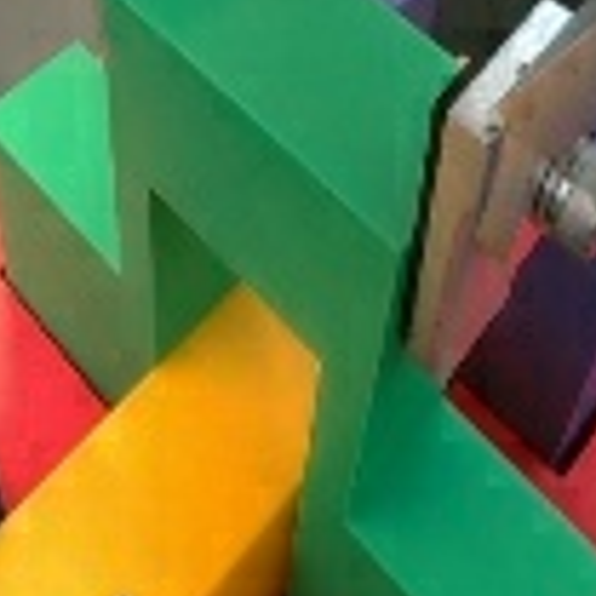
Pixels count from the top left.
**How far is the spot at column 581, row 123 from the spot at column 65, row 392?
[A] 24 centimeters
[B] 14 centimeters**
B

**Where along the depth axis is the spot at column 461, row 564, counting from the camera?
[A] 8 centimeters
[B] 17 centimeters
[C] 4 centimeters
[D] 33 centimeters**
B

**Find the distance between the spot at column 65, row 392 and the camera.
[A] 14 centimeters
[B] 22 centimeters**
B

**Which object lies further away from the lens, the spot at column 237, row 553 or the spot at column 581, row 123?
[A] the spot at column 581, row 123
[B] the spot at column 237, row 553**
B

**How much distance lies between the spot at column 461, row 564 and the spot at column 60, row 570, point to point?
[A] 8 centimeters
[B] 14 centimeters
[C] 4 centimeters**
A

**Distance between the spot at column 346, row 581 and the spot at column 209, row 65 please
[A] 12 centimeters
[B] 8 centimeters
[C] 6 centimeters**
B

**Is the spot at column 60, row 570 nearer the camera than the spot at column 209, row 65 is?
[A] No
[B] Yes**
A

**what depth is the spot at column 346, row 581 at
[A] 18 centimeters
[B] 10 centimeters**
A

